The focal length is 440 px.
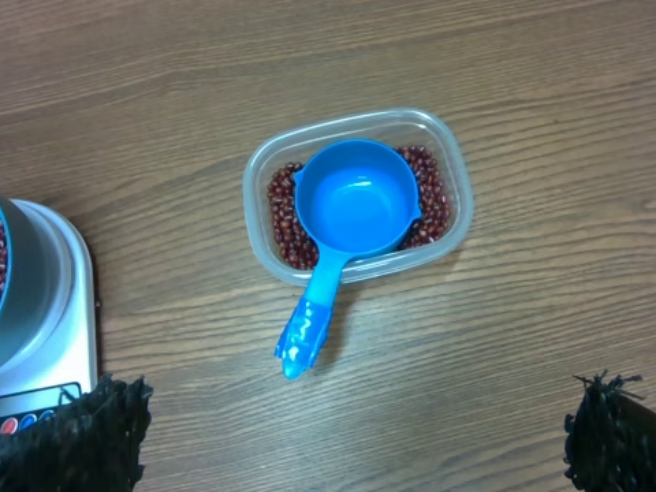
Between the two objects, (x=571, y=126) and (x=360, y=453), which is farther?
(x=571, y=126)

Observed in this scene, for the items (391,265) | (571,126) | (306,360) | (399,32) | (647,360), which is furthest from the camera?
(399,32)

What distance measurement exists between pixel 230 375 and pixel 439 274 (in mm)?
190

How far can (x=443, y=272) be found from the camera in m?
0.367

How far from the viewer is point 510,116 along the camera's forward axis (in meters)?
0.393

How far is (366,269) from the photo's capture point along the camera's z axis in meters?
0.304

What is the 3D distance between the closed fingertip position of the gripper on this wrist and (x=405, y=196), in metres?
0.249

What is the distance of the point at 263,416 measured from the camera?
356 mm

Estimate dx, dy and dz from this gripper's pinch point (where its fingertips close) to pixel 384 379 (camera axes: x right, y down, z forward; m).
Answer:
(0.038, 0.072, 0.258)

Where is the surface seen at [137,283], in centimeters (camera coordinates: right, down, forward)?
(-16.1, 3.2, 39.2)

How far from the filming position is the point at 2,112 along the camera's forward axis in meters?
0.446

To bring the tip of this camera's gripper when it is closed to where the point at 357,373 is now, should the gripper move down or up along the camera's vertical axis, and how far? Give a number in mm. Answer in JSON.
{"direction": "down", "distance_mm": 68}

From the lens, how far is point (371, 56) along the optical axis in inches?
16.59

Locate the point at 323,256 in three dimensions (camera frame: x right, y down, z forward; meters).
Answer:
(-0.002, 0.007, 0.299)

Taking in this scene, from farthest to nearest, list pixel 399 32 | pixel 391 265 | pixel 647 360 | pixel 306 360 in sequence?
pixel 399 32 → pixel 647 360 → pixel 391 265 → pixel 306 360

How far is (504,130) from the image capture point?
39.0cm

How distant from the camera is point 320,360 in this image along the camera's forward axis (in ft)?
1.185

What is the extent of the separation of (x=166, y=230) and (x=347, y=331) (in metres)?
0.182

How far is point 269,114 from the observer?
1.369 feet

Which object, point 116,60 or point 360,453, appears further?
point 116,60

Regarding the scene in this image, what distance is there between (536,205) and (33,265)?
389 mm

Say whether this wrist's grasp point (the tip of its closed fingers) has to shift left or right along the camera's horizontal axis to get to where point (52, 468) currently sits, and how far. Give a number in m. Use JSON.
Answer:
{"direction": "left", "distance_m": 0.050}

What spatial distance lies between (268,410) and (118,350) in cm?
13.5

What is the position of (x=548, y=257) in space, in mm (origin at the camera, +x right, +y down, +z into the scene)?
(187, 10, 360)

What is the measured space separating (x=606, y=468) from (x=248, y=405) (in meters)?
0.313

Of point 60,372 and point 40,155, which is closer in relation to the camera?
point 60,372

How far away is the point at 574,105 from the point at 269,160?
0.930 ft
